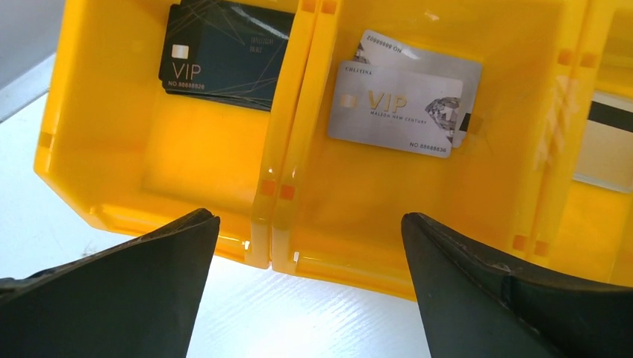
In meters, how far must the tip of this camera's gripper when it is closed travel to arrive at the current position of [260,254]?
0.050

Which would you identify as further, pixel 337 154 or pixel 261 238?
pixel 337 154

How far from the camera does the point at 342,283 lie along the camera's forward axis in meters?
0.192

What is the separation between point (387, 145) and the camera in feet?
0.721

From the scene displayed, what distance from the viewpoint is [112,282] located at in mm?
72

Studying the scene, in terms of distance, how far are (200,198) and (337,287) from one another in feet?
0.384

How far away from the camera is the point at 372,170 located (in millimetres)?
225

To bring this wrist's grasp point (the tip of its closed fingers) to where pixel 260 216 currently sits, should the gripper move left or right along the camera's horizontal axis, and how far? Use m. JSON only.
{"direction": "left", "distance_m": 0.023}

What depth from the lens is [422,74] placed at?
21.6cm

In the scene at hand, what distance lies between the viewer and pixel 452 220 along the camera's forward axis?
0.698 feet

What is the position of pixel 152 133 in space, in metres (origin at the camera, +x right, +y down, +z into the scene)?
(-0.115, -0.032, 0.228)

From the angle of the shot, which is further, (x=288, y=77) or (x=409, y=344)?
(x=409, y=344)

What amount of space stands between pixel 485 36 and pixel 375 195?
0.122m

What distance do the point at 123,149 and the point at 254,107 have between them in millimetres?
88

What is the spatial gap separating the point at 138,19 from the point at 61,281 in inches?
7.20

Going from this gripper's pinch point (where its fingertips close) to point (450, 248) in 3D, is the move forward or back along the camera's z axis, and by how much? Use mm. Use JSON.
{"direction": "back", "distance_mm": 52}

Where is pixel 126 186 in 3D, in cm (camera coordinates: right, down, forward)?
(-12.4, 0.6, 21.2)

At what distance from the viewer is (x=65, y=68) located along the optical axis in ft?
0.502

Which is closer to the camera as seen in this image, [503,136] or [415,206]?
[503,136]

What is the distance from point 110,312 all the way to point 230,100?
17.2 cm

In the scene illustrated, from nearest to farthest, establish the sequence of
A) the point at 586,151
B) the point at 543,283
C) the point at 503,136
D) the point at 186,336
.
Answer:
the point at 543,283, the point at 186,336, the point at 503,136, the point at 586,151

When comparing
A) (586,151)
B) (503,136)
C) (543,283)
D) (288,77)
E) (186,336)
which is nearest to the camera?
(543,283)

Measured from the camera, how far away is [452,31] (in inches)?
8.00

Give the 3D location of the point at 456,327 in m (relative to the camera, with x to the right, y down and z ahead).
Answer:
(0.042, 0.044, 0.093)

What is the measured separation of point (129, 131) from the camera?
0.678 ft

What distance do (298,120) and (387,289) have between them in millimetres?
112

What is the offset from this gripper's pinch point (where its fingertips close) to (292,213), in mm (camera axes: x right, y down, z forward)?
(-7, -1, 2)
